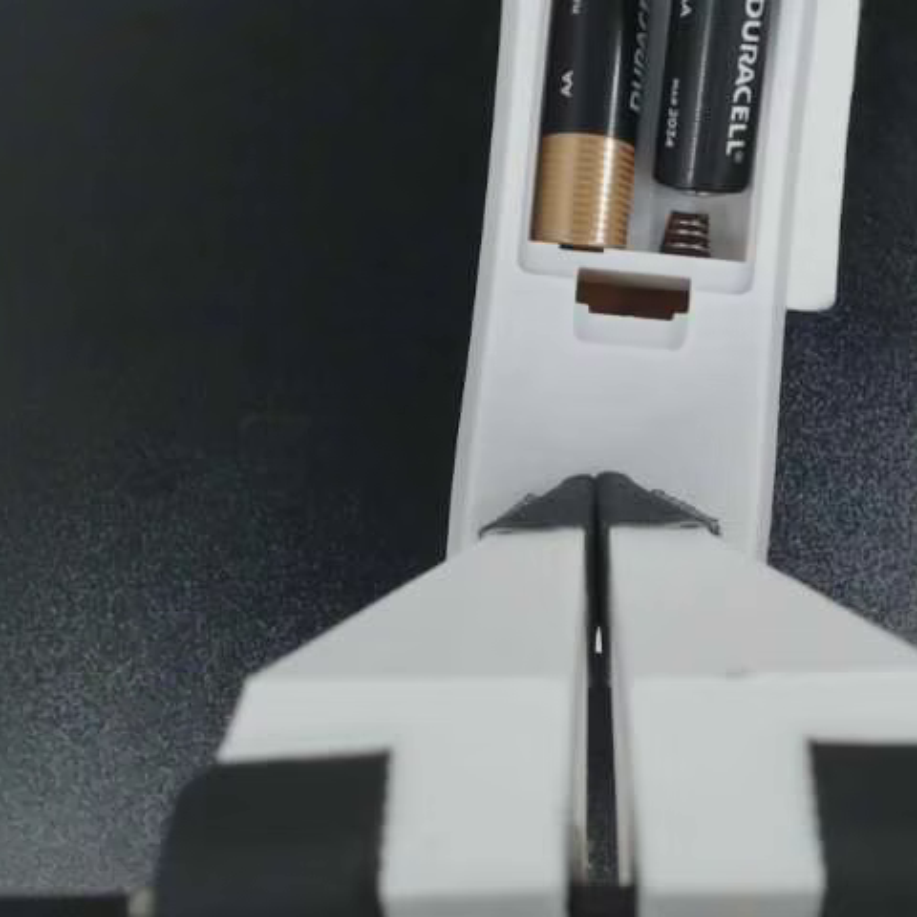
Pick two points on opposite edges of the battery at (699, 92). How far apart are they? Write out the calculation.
Actual size: about 1.3 cm
Edges: (663, 89), (760, 99)
Size in the image = sqrt((760 - 663)^2 + (99 - 89)^2) = 98 px
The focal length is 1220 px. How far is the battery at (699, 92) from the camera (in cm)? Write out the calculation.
Depth = focal length * actual size / size in the image = 1220 * 1.3 / 98 = 16.2 cm
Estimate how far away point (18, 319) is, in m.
0.188
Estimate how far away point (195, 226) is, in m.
0.188
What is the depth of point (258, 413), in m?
0.189
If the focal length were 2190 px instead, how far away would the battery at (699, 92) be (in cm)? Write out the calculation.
Depth = focal length * actual size / size in the image = 2190 * 1.3 / 98 = 29.1 cm
